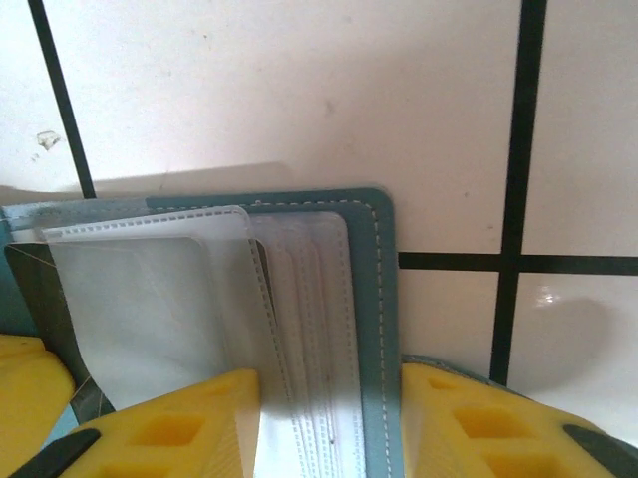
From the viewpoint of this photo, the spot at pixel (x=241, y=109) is 82 mm away.
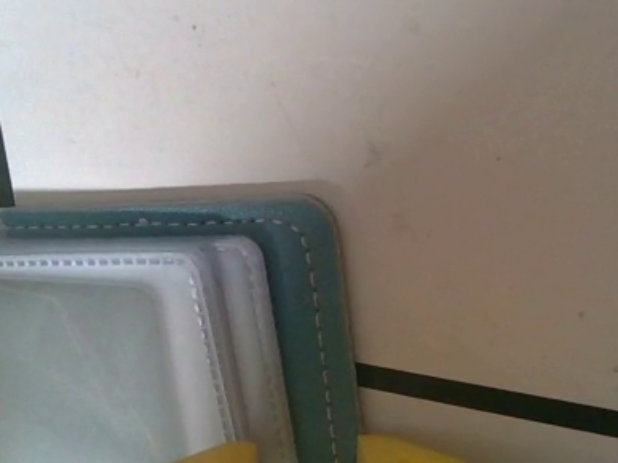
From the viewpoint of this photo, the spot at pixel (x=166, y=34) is 85 mm away.
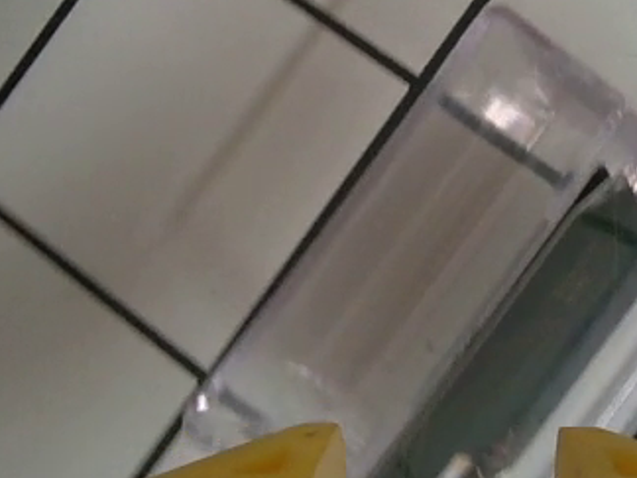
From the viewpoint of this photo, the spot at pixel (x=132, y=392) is 229 mm away.
